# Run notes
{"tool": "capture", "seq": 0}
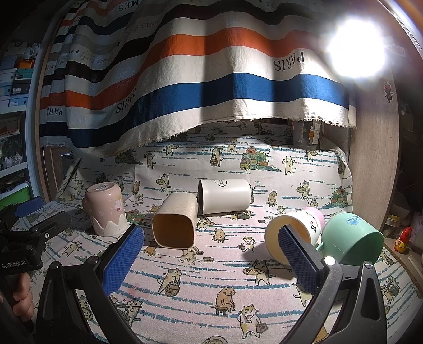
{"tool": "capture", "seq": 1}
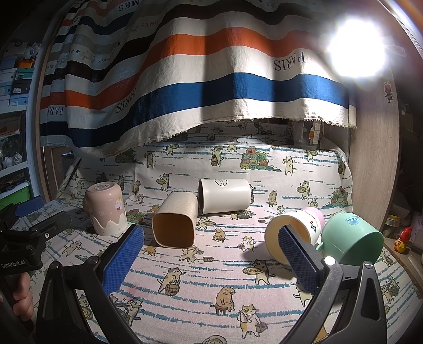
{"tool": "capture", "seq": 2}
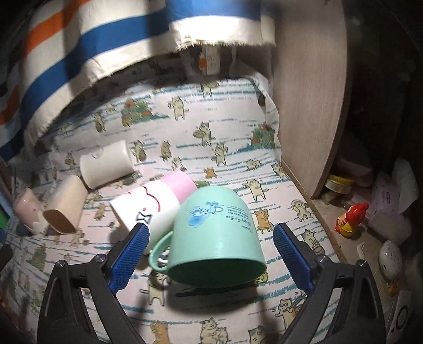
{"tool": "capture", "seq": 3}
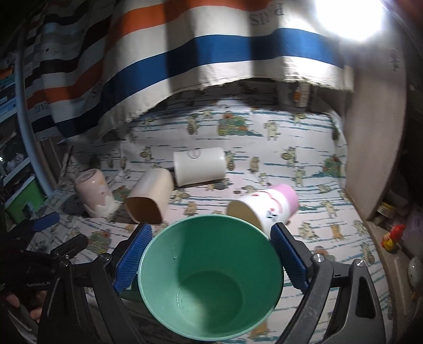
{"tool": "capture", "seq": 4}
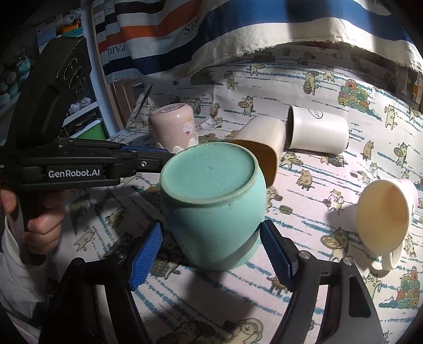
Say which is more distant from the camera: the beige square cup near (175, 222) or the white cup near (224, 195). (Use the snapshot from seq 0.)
the white cup
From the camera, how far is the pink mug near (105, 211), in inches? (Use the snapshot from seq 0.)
10 in
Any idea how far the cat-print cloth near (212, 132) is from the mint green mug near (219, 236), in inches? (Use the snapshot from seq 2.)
10 in
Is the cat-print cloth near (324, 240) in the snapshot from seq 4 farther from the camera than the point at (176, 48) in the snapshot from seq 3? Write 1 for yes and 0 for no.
0
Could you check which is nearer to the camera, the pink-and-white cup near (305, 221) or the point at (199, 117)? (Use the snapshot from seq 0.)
the pink-and-white cup near (305, 221)
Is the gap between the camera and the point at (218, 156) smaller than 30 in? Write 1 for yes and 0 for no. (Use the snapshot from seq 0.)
1
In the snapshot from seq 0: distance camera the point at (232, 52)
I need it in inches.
11 in
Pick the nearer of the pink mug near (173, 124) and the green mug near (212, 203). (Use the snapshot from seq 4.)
the green mug
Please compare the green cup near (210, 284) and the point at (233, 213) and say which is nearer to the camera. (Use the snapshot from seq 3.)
the green cup near (210, 284)
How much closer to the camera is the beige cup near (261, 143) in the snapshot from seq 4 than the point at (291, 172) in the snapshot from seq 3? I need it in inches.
8 in
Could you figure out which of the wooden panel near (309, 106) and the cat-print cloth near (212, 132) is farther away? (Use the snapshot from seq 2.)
the cat-print cloth
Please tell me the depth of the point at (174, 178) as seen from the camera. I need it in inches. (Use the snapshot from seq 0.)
18 in
